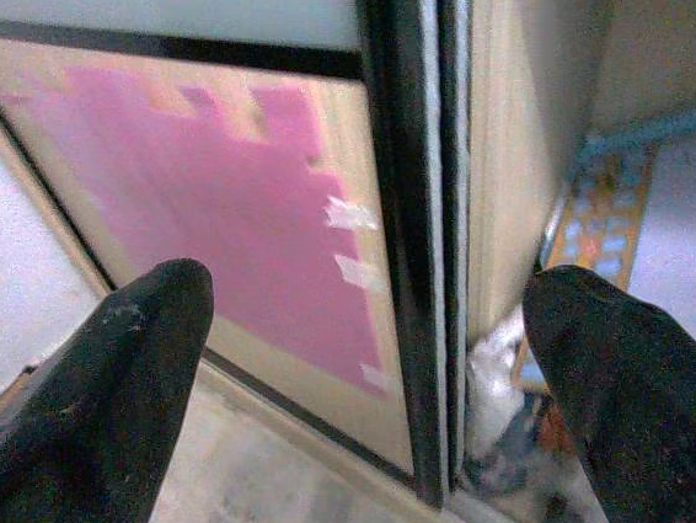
- Which one is farther, camera-wise: pixel (x=514, y=217) or pixel (x=212, y=430)?
- Pixel (x=212, y=430).
- How far does pixel (x=412, y=512) lie from the point of view of this shot?
- About 78.6 centimetres.
- i need the depth for pixel (x=407, y=480)
- About 75.5 centimetres.
- What's the depth of pixel (x=567, y=208) in this frame?
- About 69.2 centimetres.
